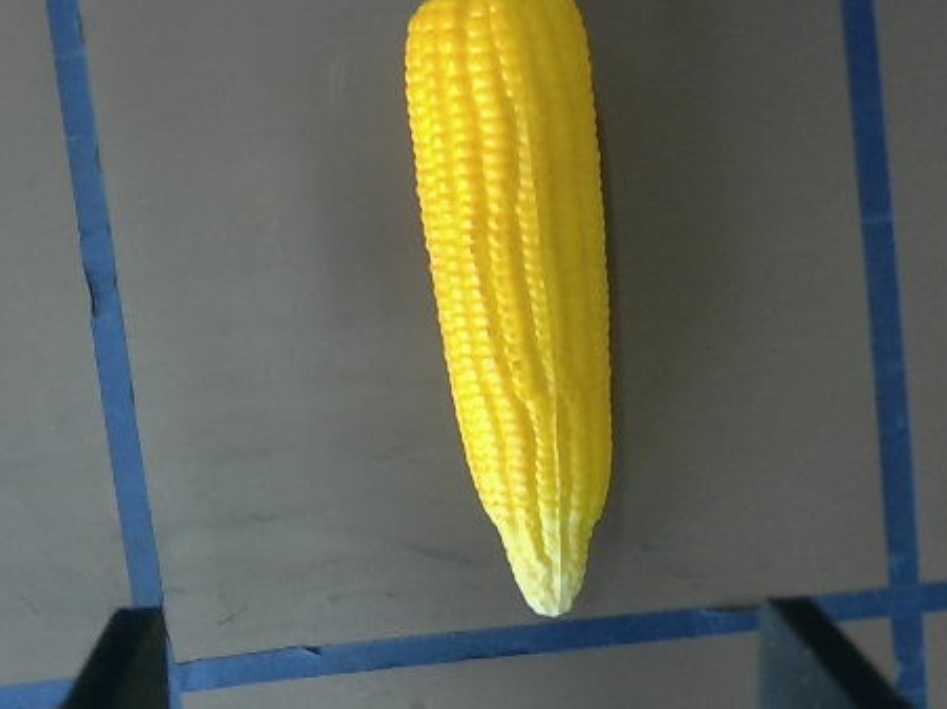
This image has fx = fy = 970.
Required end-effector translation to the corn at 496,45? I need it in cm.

1.9 cm right / 10.9 cm up / 10.9 cm forward

